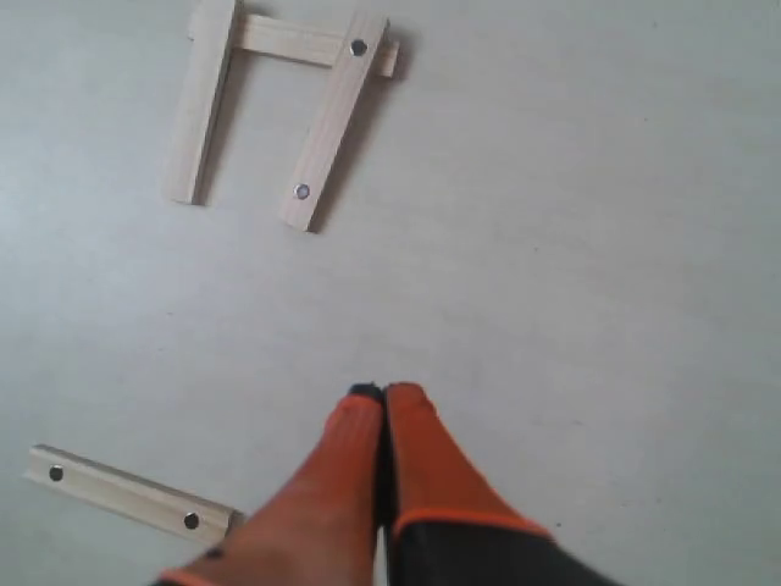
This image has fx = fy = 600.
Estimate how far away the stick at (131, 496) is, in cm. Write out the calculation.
Real size ≈ 2.0 cm
Edges: (125, 516), (139, 476)
Apparent size = √((139 - 125)² + (516 - 476)²) = 42 px
Distance from the camera = focal length × real size / apparent size = 600 × 2.0 / 42 = 28.6 cm
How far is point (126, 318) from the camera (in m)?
0.307
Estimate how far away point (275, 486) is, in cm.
28.9
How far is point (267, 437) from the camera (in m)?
0.292
